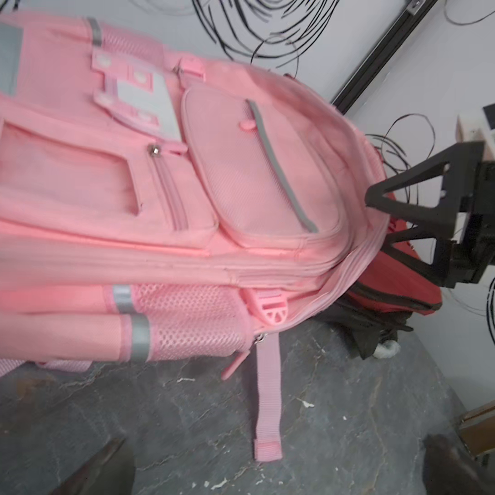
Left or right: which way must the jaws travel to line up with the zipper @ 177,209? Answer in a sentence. With respect to the fingers, the zipper @ 177,209 is located on the left.
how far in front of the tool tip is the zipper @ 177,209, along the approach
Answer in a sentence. Depth-wise, along the approach, the zipper @ 177,209 lies in front of the fingers by 159 millimetres.
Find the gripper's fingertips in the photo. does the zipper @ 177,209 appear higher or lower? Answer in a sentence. In the photo, the zipper @ 177,209 appears higher than the gripper's fingertips.
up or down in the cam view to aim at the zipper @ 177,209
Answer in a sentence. Going by the hand-eye camera, the hand must shift toward the zipper @ 177,209 up.
